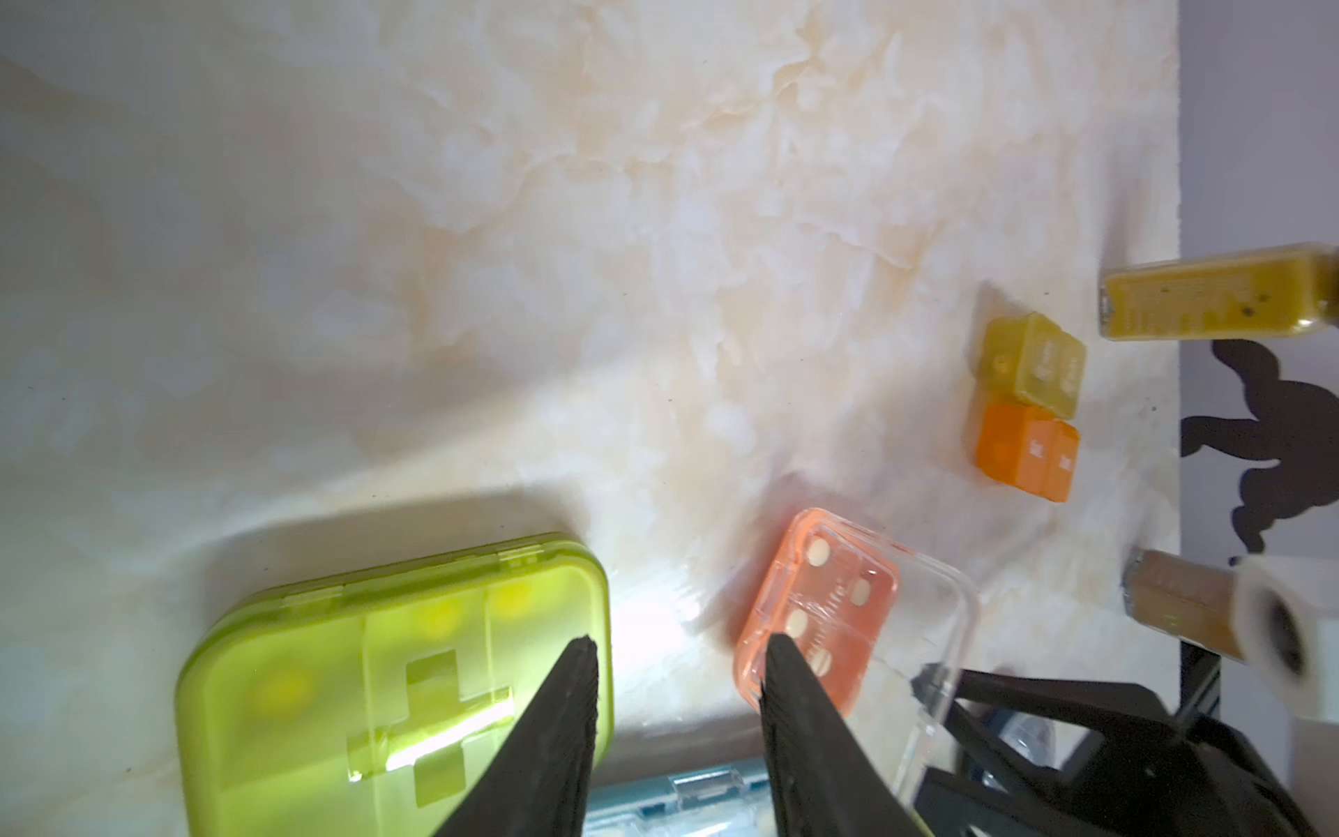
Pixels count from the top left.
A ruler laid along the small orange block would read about 5.9 centimetres.
